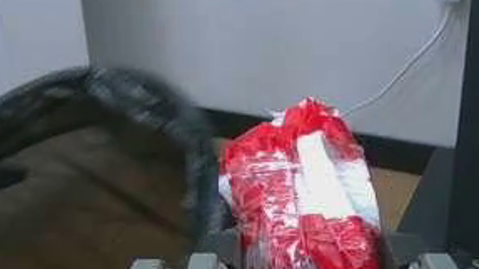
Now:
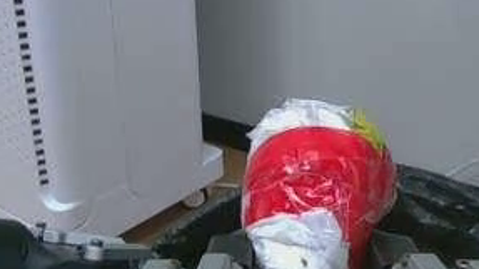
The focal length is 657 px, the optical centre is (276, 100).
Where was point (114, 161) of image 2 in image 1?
hidden
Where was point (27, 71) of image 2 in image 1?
out of view
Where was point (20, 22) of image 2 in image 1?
out of view
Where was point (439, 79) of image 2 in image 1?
[316, 36]
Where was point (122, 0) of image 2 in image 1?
out of view
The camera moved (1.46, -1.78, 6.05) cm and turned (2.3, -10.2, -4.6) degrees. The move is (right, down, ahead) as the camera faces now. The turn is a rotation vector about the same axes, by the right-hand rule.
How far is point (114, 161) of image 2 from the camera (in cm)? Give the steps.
Match in image 1: hidden, so can't triangulate
Estimated depth ~ 91.3 cm
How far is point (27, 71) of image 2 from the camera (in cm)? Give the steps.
Match in image 1: out of view, so can't triangulate
Estimated depth ~ 80.4 cm
